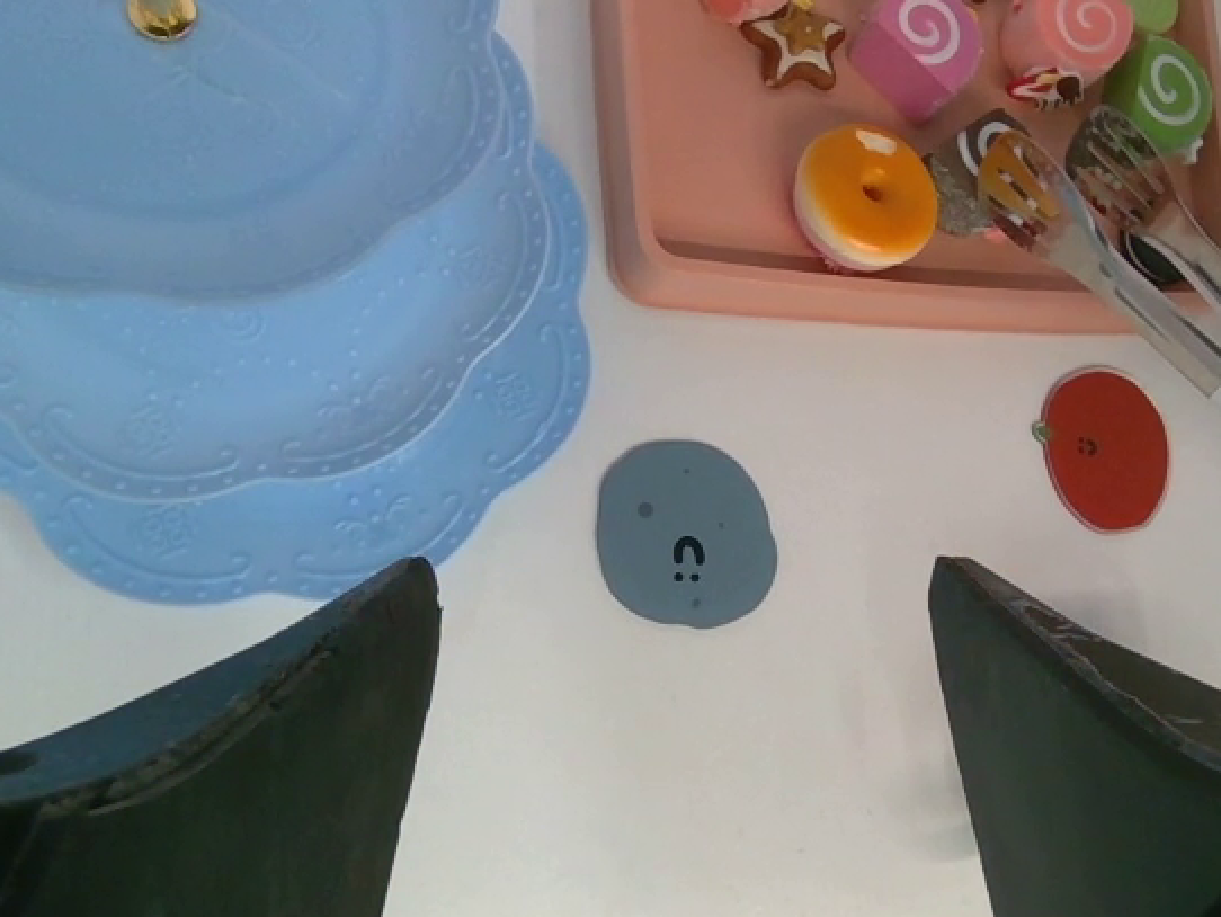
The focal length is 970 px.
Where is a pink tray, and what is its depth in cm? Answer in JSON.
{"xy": [706, 134], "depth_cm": 46.2}
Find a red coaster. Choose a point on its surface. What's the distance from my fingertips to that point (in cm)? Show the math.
Where the fingertips would meet: at (684, 578), depth ≈ 14.9 cm
Red coaster: at (1104, 431), depth ≈ 51.6 cm
Ahead = object depth − fingertip depth = 51.6 − 14.9 = 36.7 cm
Right of the fingertips ≈ 22.1 cm
Down from the fingertips ≈ -3.4 cm
Straight-line distance = √(ahead² + right² + down²) = √(36.7² + 22.1² + (-3.4)²) = 43.0 cm
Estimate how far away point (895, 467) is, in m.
0.48
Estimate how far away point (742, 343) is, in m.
0.47
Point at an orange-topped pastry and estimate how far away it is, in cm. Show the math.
Location: (866, 188)
Opposite edges: (840, 127), (887, 266)
Size in pixels = √((887 − 840)² + (266 − 127)²) = 147 px
Real size ≈ 6.8 cm
Distance = focal length × real size / size in pixels = 970 × 6.8 / 147 = 44.9 cm
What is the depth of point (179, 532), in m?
0.38
